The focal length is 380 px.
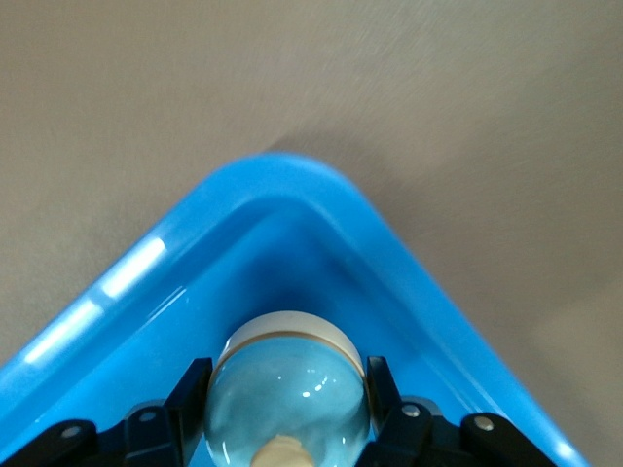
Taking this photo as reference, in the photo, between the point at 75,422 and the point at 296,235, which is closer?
the point at 75,422

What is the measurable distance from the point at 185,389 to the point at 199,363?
1.9 centimetres

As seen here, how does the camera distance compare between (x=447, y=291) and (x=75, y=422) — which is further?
(x=447, y=291)

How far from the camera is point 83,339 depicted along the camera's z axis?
5.28 inches

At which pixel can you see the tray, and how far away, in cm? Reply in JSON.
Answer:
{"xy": [146, 262], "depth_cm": 12.6}

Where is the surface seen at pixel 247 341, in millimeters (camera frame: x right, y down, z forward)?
(-23, 38, 134)

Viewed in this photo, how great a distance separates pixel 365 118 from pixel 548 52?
76mm

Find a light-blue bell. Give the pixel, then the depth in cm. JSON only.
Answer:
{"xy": [287, 410], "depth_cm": 11.6}

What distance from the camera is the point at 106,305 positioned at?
130mm

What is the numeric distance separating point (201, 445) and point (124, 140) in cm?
13.8

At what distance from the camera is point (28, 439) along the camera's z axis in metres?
0.173

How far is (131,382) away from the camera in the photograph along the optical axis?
0.557 feet

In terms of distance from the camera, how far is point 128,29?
14.1cm

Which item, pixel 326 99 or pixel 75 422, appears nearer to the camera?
pixel 75 422

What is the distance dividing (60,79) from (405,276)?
151mm

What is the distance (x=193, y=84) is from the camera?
14.6cm

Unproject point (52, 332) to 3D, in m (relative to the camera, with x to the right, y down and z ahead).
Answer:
(-0.092, 0.034, 0.131)

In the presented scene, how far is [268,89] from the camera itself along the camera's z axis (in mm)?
147

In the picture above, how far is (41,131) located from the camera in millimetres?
149
